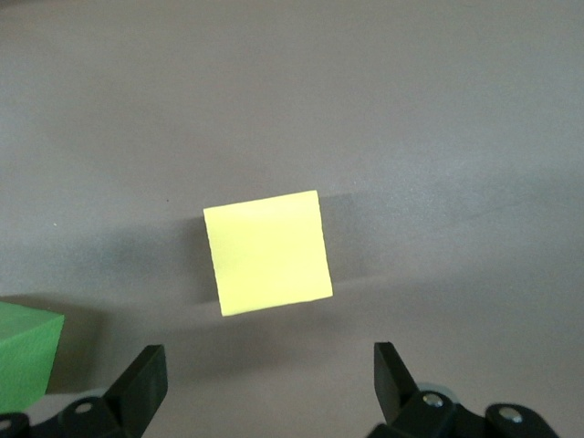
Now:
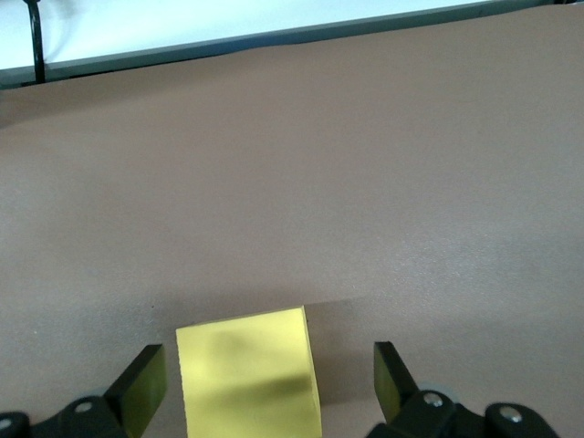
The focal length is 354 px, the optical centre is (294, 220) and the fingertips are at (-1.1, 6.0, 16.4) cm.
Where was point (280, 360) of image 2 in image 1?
[297, 237]
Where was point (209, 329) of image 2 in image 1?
[234, 210]
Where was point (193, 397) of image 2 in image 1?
[223, 266]
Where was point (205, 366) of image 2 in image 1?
[232, 240]
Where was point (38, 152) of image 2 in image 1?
[32, 43]
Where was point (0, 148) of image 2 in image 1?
out of view
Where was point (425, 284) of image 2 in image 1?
[419, 181]
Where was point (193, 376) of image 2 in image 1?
[222, 248]
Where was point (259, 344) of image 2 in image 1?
[278, 223]
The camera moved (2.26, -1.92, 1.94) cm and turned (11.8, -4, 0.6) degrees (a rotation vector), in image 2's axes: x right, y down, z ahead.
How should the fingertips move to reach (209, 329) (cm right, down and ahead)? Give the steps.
Match in image 1: (234, 210)
Lens distortion: small
With the camera's turn undone = (234, 210) rotated by (-11.8, 4, -0.6) degrees = (259, 284)
Shift in x = 259 - 209 = 50 px
Pixels from centre = 259 - 294 = -35 px
Depth = (focal length * move right - pixels from centre * move ahead) / shift = (354 * 2.26 - (-35) * 1.94) / 50 = (800.04 - (-67.9)) / 50 = 867.94 / 50 = 17.4 cm
Right of the camera = (x - centre x) * depth / focal length = (209 - 294) * 17.4 / 354 = -4.2 cm
Down from the camera = (y - centre y) * depth / focal length = (329 - 220) * 17.4 / 354 = 5.4 cm
Offset = (right, down, depth) - fingertips = (-4.2, 5.4, 17.4) - (-1.1, 6.0, 16.4) = (-3.1, -0.6, 1.0) cm
Between the fingers? maybe
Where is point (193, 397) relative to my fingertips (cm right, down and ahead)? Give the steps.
Match in image 1: (223, 266)
Lens distortion: small
With the camera's turn undone = (223, 266) rotated by (-11.8, 4, -0.6) degrees = (246, 343)
Shift in y = 343 - 397 = -54 px
Pixels from centre = 343 - 220 = 123 px
Depth = (focal length * move down - pixels from centre * move ahead) / shift = (354 * (-1.92) - 123 * 1.94) / (-54) = (-679.68 - 238.62) / (-54) = -918.3 / (-54) = 17.0 cm
Right of the camera = (x - centre x) * depth / focal length = (193 - 294) * 17.0 / 354 = -4.9 cm
Down from the camera = (y - centre y) * depth / focal length = (397 - 220) * 17.0 / 354 = 8.5 cm
Offset = (right, down, depth) - fingertips = (-4.9, 8.5, 17.0) - (-1.1, 6.0, 16.4) = (-3.8, 2.5, 0.6) cm
Between the fingers? no
